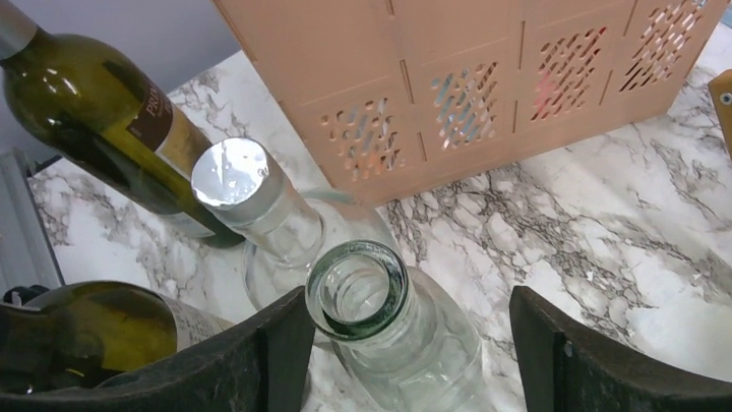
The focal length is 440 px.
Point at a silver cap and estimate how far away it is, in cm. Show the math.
Pixel: (240, 181)
Endpoints: (207, 149), (266, 212)
Size in the image = sqrt((266 - 207)^2 + (212 - 149)^2) = 86 px
Physical size: about 3.6 cm
Distance from the camera = focal length * physical size / size in the image = 440 * 3.6 / 86 = 18.4 cm
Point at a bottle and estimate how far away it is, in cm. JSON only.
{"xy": [84, 102], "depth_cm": 25.6}
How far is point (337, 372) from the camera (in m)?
0.37
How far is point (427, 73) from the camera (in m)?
0.29
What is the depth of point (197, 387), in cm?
7.4
